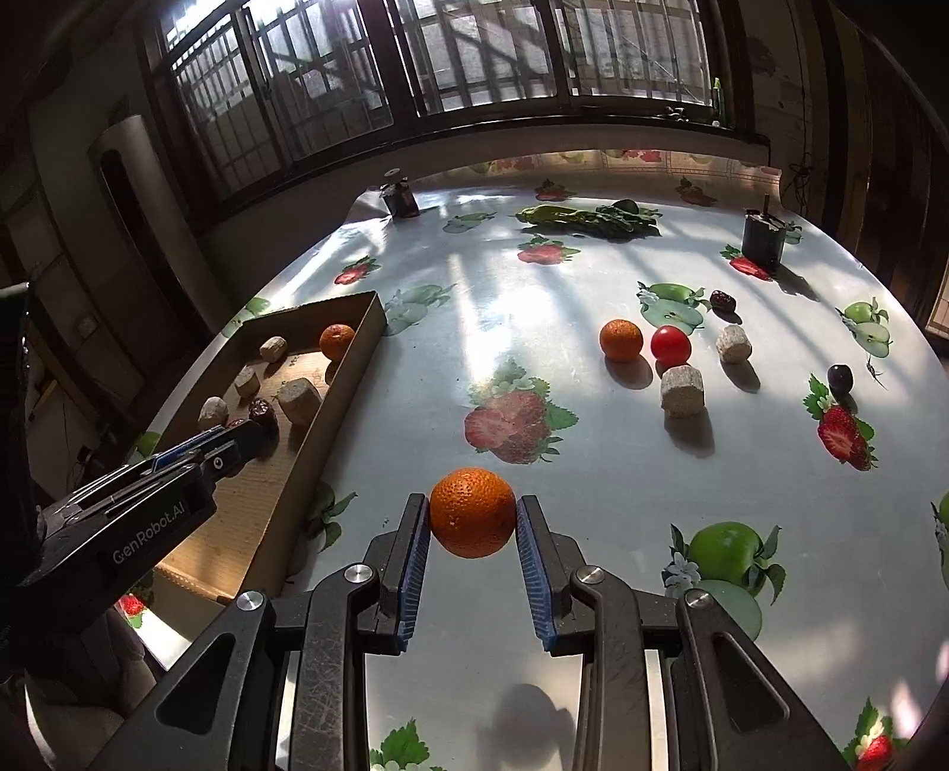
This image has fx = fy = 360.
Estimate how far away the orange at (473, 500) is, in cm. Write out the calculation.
Real size ≈ 3.1 cm
Edges: (473, 467), (473, 558)
Apparent size = 558 - 467 = 91 px
Depth = focal length · real size / apparent size = 360 · 3.1 / 91 = 12.3 cm
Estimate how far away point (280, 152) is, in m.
1.22
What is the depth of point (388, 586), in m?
0.08
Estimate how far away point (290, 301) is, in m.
0.47
